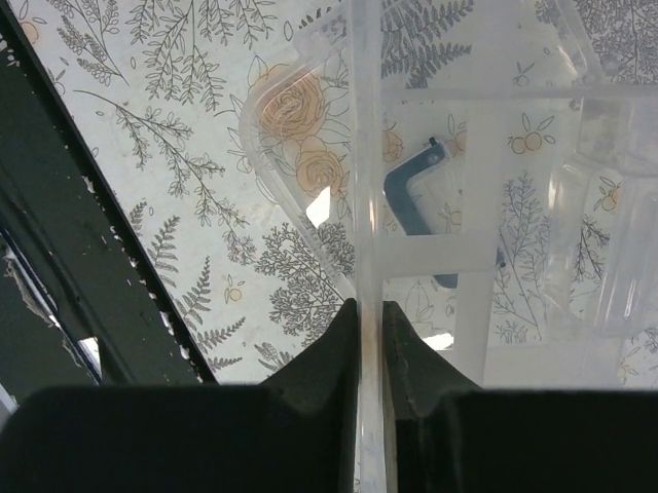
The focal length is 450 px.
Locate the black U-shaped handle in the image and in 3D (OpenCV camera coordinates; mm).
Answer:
(402, 198), at (42, -27, 247)

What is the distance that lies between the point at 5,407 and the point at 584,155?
1.289 feet

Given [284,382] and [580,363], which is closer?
[284,382]

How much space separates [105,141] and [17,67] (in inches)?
2.17

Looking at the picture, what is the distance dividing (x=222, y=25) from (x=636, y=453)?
256 mm

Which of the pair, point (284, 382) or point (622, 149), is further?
point (622, 149)

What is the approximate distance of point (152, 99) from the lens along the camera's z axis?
25.0cm

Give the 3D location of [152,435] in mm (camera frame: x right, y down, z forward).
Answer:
(-12, 13, 32)

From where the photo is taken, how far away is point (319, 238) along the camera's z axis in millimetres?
261

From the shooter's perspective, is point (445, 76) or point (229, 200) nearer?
point (445, 76)

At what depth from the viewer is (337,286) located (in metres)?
0.268

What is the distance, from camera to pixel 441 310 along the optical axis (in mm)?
240

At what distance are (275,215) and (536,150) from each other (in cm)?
15.1

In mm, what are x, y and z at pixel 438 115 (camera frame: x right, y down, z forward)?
(59, -71, 235)

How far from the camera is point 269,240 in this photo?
10.44 inches

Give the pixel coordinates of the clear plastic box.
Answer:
[510,154]

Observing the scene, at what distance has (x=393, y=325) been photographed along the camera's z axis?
0.368 feet

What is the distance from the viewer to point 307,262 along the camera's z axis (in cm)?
26.6

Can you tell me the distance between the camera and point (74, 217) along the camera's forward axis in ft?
0.892
